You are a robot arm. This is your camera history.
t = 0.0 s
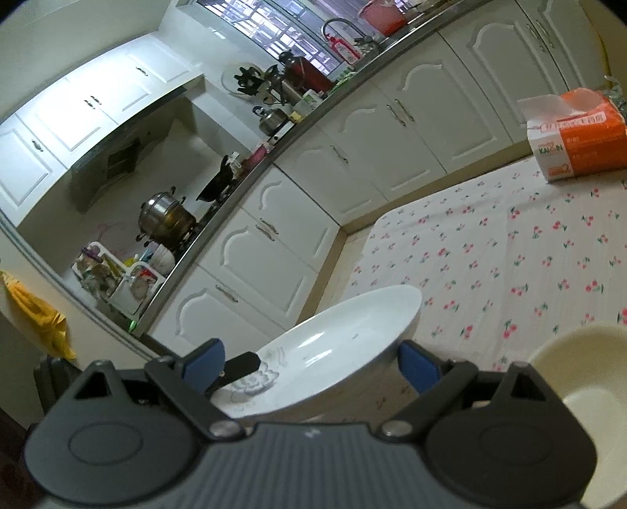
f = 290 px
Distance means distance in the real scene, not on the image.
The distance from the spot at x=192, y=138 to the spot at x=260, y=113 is 0.53 metres.
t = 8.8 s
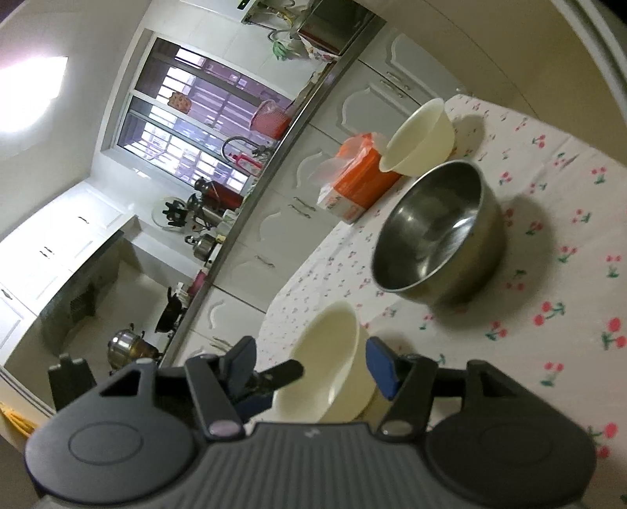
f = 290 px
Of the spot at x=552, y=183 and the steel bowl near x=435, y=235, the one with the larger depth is the steel bowl near x=435, y=235.
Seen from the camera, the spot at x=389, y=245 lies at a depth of 0.21 metres.
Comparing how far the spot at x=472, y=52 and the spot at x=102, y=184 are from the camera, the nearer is the spot at x=472, y=52.
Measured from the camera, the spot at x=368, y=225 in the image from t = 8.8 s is 0.37 metres away.
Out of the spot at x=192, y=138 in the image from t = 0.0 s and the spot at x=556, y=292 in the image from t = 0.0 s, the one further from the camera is the spot at x=192, y=138 in the image from t = 0.0 s.
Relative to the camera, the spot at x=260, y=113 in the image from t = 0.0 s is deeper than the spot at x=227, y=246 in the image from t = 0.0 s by 0.31 metres.
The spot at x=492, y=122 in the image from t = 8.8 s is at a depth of 0.22 metres.
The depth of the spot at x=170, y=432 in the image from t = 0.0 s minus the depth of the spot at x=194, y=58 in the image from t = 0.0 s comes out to -1.37 metres.
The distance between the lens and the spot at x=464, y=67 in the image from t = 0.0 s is 0.78 metres.
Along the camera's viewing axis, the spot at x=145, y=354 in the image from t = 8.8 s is 1.32 metres out.
